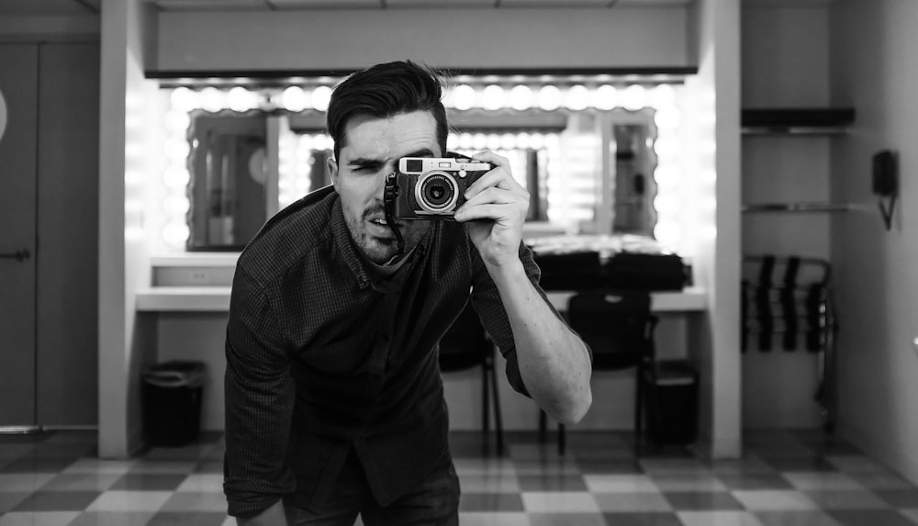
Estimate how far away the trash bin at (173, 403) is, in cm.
412.5
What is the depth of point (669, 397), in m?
4.098
